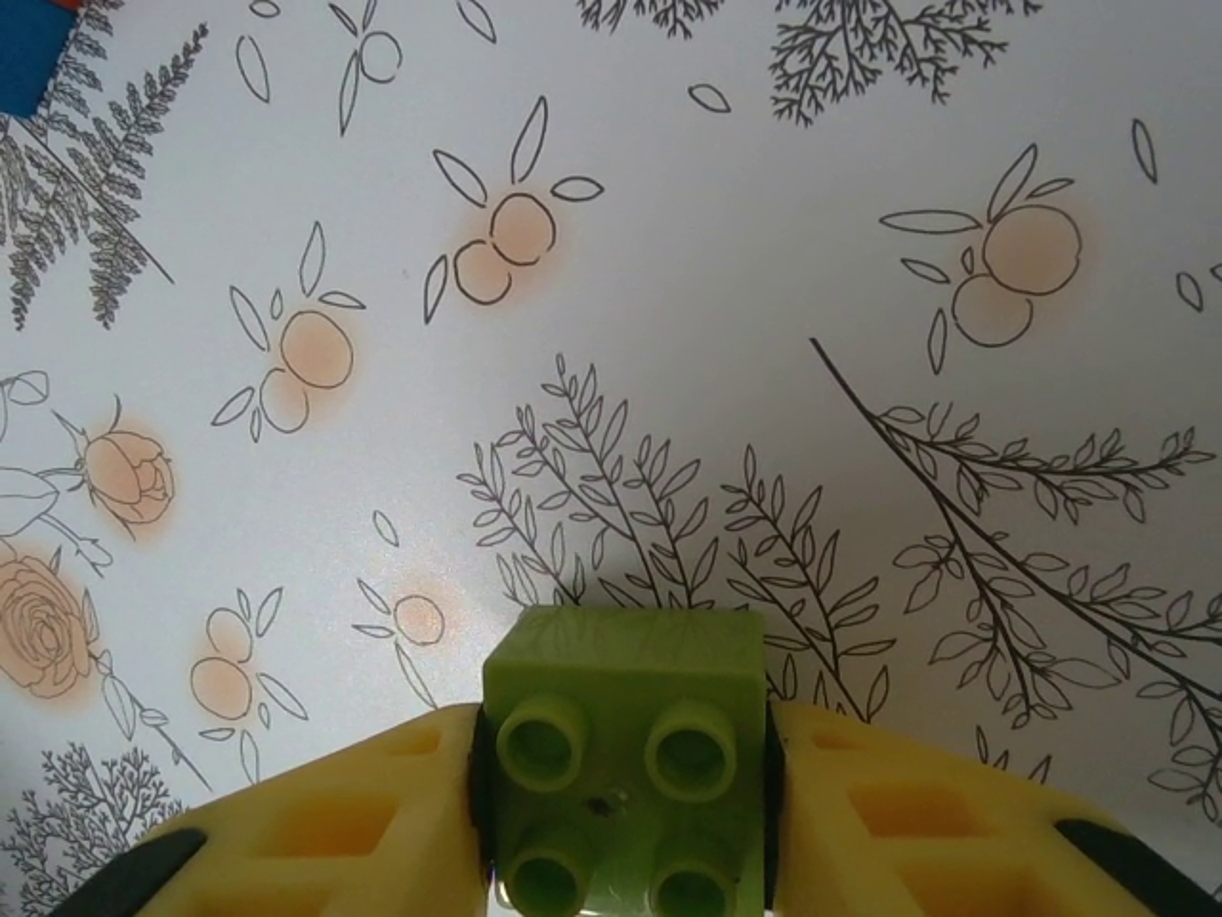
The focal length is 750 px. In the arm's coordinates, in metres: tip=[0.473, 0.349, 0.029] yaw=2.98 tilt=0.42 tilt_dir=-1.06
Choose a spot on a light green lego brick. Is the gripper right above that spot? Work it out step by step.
Light green lego brick: at (621, 736)
Where the gripper would land: (626, 742)
Error right in the image ≈ 0.002 m
Error up in the image ≈ 0.006 m
Image right, in the arm's axes = (cos(yaw), sin(yaw)) = (cos(2.98), sin(2.98)) = (-0.987, 0.161)
Image up, in the arm's axes = (-sin(yaw), cos(yaw)) = (-0.161, -0.987)
Move = error right * image right + error up * image up = 0.002 * (-0.987, 0.161) + 0.006 * (-0.161, -0.987) = (-0.003, -0.006) m
Target = tip + move = (0.473, 0.349) + (-0.003, -0.006) = (0.470, 0.343) m
Length of the move = sqrt((-0.003)^2 + (-0.006)^2) = 0.007 m
Lined up (within 0.02 m)? 0.007 < 0.02, so yes
